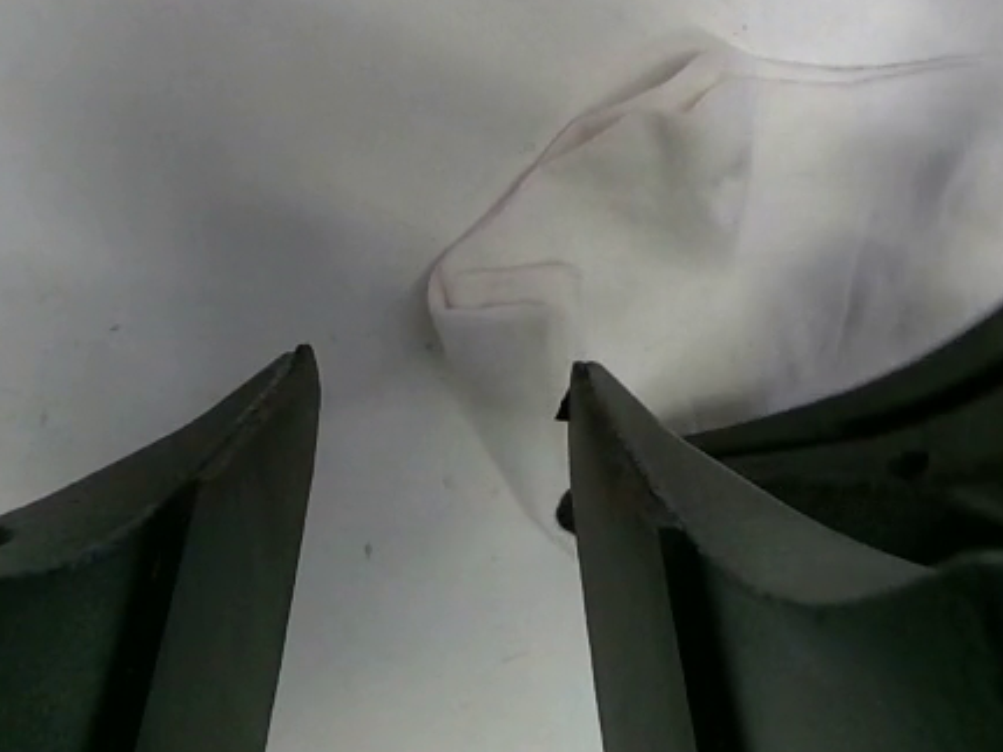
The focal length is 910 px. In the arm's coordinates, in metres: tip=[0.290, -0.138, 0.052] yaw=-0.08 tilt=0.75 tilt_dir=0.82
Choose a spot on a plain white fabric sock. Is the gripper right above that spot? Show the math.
Plain white fabric sock: at (752, 236)
Spot straight below the gripper: (341, 298)
Offset right in the picture ≈ 0.112 m
Offset up in the picture ≈ -0.001 m
Picture right, in the arm's axes = (cos(yaw), sin(yaw)) = (cos(-0.08), sin(-0.08)) = (0.997, -0.080)
Picture up, in the arm's axes = (-sin(yaw), cos(yaw)) = (0.080, 0.997)
Move = offset right × picture right + offset up × picture up = 0.112 × (0.997, -0.080) + (-0.001) × (0.080, 0.997) = (0.112, -0.010) m
Goal = tip + move = (0.290, -0.138) + (0.112, -0.010) = (0.402, -0.148) m
Distance to move = √(0.112² + (-0.010)²) = 0.112 m
Lined up (within 0.02 m)? 0.112 ≥ 0.02, so no
